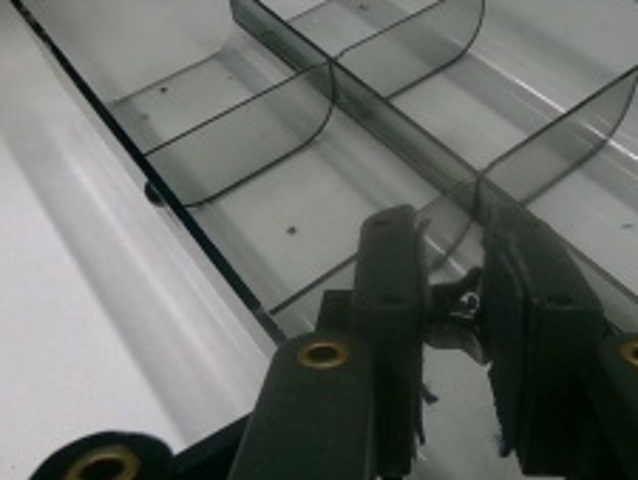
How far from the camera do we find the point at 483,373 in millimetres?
133

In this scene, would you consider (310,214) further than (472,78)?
No

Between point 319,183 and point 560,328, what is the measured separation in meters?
0.116

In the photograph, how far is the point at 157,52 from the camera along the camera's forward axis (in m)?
0.219

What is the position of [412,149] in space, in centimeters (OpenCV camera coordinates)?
(2.5, -2.4, 16.0)

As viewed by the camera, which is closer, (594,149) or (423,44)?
(594,149)

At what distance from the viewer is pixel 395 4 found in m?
0.229

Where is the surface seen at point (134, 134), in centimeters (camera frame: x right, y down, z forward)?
(-5.7, -3.3, 20.2)

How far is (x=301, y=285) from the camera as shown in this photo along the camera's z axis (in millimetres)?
157

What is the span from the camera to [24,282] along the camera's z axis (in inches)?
6.81

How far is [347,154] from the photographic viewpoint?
0.183m

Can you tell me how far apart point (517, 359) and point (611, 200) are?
10.5 centimetres

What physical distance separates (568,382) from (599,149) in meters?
0.122

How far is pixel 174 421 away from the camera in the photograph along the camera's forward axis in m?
0.141

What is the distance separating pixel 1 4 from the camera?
0.863ft

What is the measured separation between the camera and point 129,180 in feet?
0.623

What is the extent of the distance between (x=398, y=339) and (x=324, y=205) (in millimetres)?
100

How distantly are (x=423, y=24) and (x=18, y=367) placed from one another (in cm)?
14.4

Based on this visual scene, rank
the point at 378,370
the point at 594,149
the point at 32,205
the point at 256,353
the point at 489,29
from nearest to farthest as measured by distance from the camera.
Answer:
the point at 378,370 → the point at 256,353 → the point at 594,149 → the point at 32,205 → the point at 489,29

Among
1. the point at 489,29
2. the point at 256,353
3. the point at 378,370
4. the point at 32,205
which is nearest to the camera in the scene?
the point at 378,370

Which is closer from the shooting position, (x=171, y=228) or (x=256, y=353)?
(x=256, y=353)

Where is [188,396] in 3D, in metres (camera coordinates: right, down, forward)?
(-0.029, 0.035, 0.144)

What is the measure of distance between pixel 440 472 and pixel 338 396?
0.234 ft
